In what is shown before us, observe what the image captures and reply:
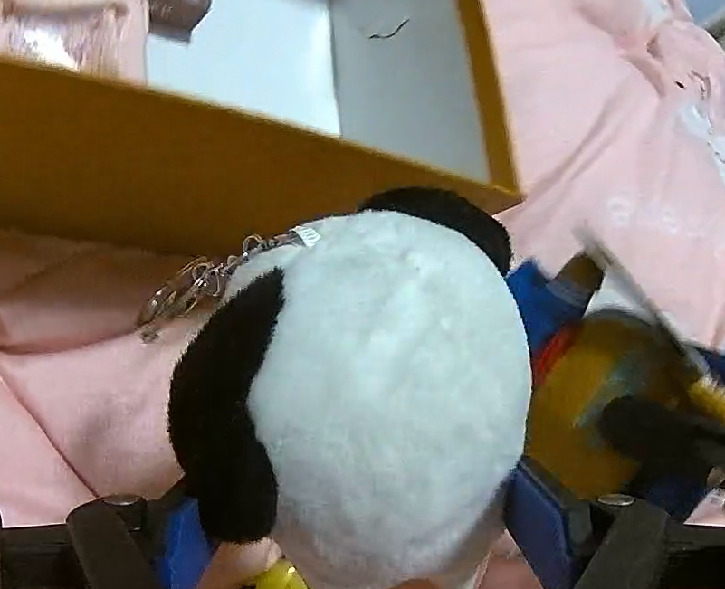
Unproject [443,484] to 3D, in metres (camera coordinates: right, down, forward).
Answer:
(0.014, 0.034, 0.116)

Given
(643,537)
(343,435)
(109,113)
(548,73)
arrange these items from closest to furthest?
1. (643,537)
2. (343,435)
3. (109,113)
4. (548,73)

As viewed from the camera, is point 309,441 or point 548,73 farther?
point 548,73

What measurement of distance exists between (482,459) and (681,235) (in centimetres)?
25.6

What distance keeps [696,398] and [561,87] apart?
0.723 feet

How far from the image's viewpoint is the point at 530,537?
113 millimetres

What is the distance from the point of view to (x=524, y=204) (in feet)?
1.060

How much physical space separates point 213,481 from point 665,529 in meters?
0.075

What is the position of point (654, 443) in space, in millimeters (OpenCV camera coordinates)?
(88, 45, 186)

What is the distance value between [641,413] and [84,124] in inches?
7.35

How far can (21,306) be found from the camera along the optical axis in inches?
8.53

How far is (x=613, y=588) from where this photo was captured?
7.2 cm

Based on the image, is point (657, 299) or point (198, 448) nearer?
point (198, 448)

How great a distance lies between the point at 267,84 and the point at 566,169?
0.519ft

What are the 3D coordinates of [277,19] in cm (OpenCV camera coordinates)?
(-4.7, -15.2, 35.0)

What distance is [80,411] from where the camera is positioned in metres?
0.222

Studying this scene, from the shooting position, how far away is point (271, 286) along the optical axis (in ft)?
0.399

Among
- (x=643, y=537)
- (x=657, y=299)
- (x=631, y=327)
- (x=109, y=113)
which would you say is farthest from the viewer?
(x=657, y=299)

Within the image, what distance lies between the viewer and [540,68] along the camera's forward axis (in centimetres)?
35.6

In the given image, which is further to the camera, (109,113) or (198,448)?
(109,113)

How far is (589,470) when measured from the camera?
0.709 ft

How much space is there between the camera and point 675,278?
312 mm

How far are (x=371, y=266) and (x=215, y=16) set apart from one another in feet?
0.826
